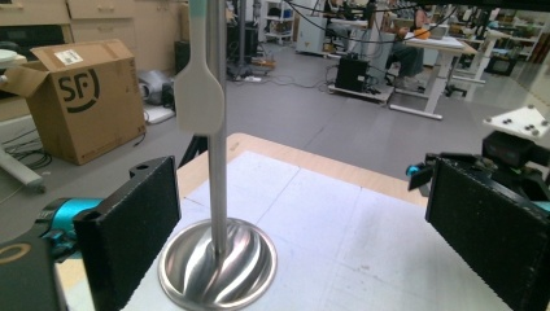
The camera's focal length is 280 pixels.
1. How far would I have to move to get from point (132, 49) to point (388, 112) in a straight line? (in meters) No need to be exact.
approx. 2.6 metres
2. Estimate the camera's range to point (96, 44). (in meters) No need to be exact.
approx. 1.6 metres
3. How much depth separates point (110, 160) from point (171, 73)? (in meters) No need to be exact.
approx. 1.6 metres
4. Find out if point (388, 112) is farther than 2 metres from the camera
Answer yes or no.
yes
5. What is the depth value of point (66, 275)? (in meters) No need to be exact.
approx. 0.3 metres
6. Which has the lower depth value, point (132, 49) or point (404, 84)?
point (132, 49)
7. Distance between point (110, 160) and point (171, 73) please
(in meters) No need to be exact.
approx. 1.9 metres
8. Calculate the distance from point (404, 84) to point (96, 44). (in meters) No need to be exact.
approx. 3.5 metres
